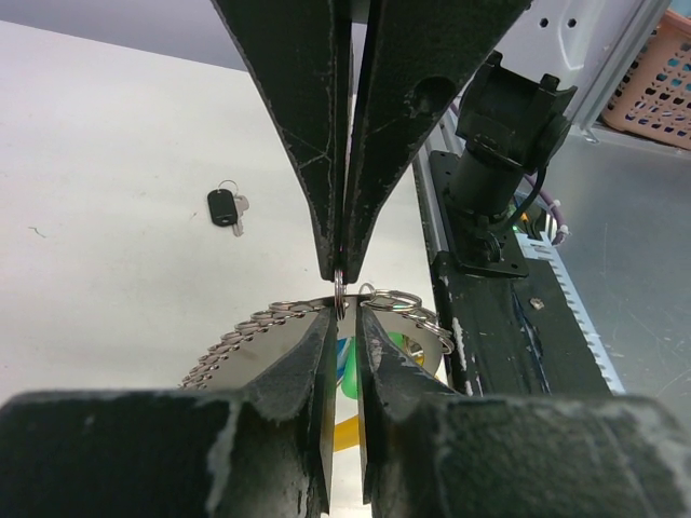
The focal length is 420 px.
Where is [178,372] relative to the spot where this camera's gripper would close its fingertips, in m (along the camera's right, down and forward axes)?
(-0.103, 0.050, 0.105)

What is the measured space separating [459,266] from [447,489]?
13.53 inches

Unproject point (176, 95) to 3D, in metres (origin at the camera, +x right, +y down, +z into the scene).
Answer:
(-0.208, -0.193, 0.497)

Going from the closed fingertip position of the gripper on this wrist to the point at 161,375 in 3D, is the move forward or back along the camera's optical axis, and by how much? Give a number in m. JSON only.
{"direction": "forward", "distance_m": 0.102}

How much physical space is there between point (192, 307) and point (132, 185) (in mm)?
149

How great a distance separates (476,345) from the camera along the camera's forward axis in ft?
1.027

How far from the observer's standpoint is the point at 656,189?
57.0 centimetres

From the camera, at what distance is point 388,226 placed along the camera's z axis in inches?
15.76

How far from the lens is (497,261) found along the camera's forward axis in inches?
14.85

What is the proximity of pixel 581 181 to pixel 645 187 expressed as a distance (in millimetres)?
104

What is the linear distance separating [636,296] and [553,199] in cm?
13.4

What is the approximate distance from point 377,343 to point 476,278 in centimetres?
28.2

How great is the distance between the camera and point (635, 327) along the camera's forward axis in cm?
36.3

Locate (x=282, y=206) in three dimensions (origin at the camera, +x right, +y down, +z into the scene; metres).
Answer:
(-0.064, -0.047, 0.388)

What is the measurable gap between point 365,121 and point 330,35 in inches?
0.79

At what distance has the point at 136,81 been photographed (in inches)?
19.69

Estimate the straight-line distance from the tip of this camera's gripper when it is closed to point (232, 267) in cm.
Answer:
19.7

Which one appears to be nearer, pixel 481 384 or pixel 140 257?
pixel 481 384

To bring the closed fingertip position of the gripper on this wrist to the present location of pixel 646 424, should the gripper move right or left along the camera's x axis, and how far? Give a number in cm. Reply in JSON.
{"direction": "right", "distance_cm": 2.5}

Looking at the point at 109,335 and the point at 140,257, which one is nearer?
the point at 109,335

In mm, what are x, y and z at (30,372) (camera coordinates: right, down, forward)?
(-182, 65, 235)

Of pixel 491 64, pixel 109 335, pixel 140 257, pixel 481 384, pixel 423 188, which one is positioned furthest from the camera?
pixel 423 188

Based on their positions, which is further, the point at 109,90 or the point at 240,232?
the point at 109,90

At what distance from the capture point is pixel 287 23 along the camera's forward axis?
0.062 m

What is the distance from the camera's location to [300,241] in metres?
0.360

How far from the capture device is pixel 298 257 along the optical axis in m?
0.345

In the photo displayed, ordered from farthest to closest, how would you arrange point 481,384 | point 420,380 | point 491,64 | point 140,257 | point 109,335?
point 491,64, point 140,257, point 481,384, point 109,335, point 420,380
